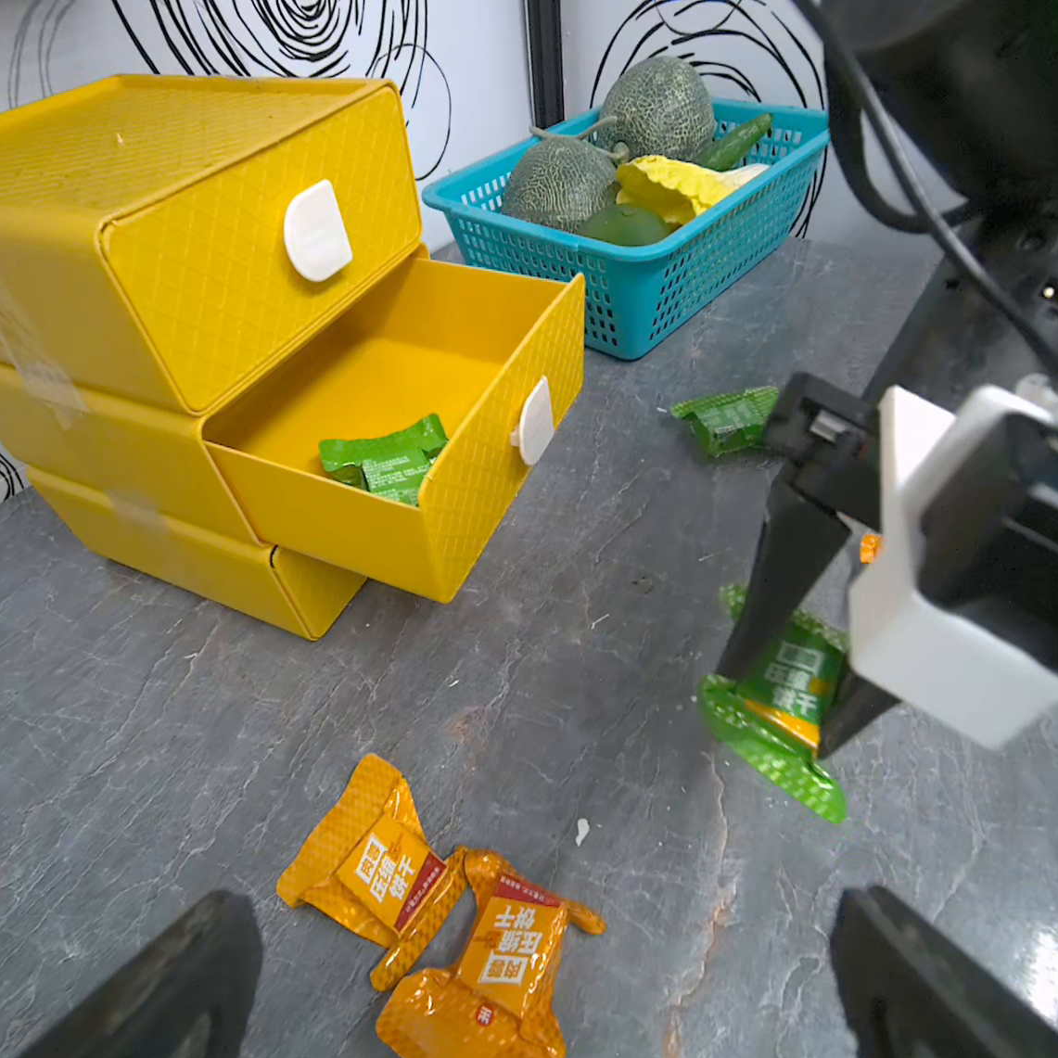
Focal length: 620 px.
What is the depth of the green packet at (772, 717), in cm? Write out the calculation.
Real size ≈ 4.0 cm
Edge pixels: (704, 717), (823, 717)
Size in the image = 823 − 704 = 119 px
Distance from the camera = focal length × real size ÷ size in the image = 620 × 4.0 ÷ 119 = 20.8 cm
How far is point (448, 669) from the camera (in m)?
0.356
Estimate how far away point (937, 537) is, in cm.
10.8
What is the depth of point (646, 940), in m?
0.261
